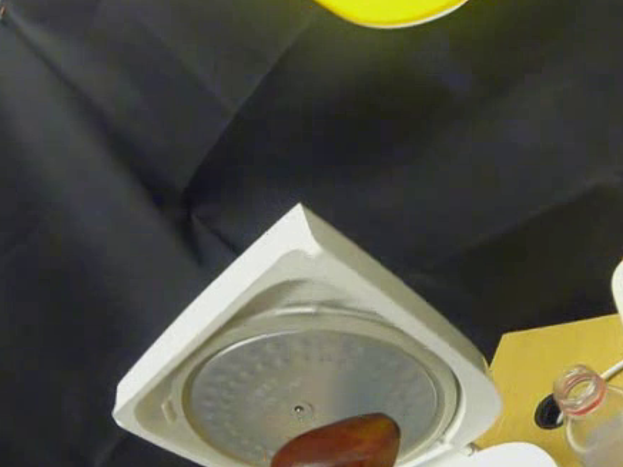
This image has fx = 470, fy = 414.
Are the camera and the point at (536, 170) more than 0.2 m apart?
Yes

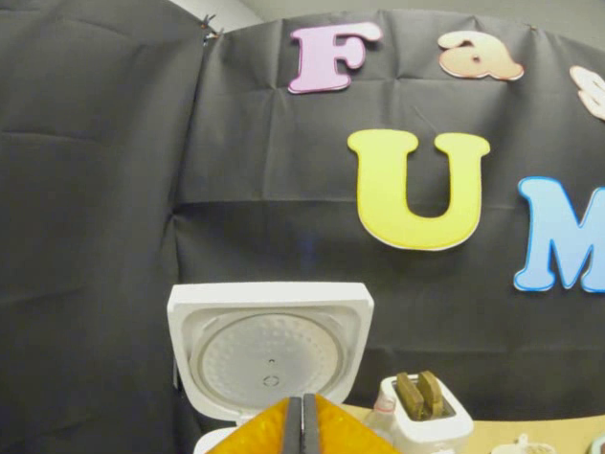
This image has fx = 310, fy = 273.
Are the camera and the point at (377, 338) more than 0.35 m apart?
Yes

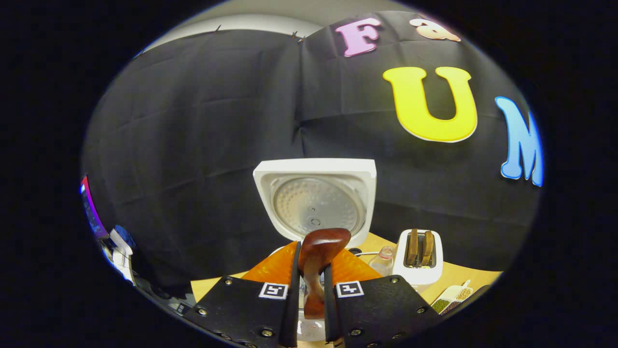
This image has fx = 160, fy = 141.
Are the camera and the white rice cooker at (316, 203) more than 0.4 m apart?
No

